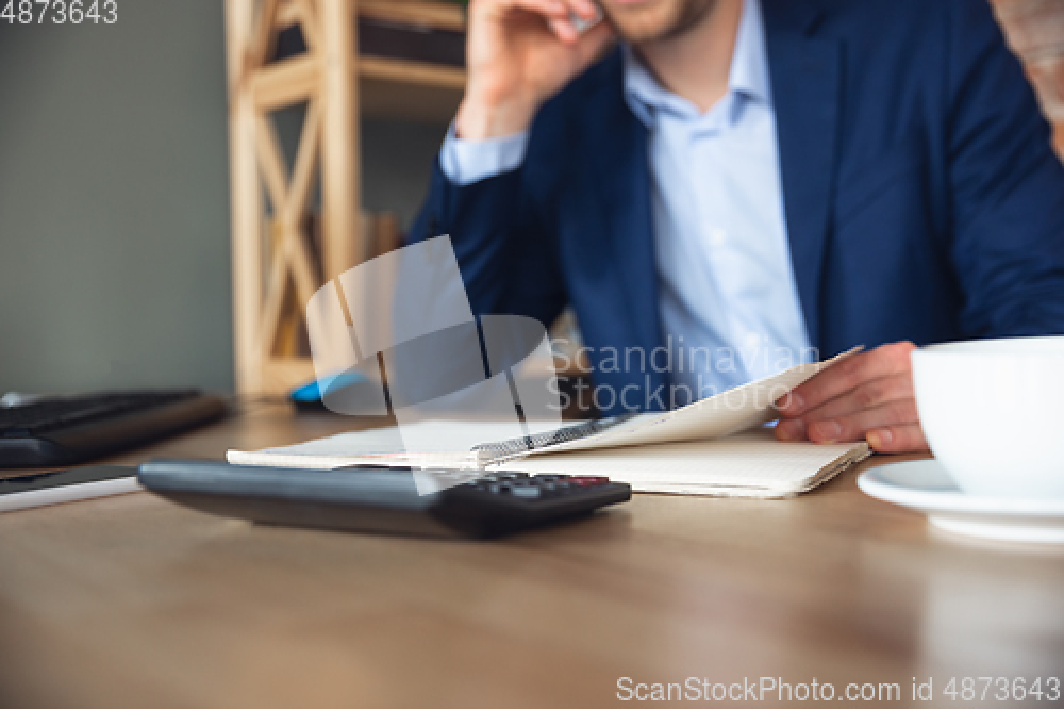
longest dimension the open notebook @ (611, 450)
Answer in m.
0.310 m
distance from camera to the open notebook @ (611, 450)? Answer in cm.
70.4 cm
